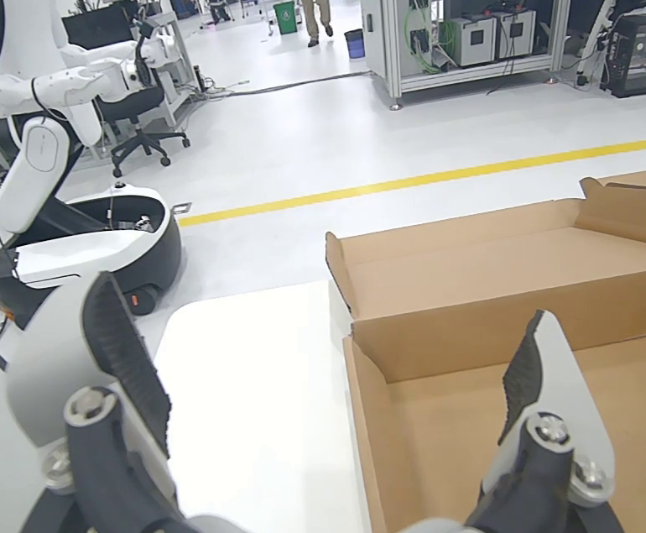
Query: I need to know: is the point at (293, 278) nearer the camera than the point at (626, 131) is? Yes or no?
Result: Yes.
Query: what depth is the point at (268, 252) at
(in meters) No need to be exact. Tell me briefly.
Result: Its depth is about 1.8 meters.
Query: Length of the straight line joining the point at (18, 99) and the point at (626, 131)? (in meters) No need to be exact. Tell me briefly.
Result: roughly 2.6 meters
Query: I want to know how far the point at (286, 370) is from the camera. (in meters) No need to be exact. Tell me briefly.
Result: 0.4 meters.
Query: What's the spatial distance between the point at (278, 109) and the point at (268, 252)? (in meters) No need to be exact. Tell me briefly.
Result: ~1.9 meters
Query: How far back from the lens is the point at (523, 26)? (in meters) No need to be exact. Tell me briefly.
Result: The camera is 2.6 meters from the point at (523, 26).
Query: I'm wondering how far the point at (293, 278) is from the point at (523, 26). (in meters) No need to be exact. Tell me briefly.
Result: roughly 2.4 meters
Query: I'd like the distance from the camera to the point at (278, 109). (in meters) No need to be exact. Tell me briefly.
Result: Estimated at 3.3 meters.
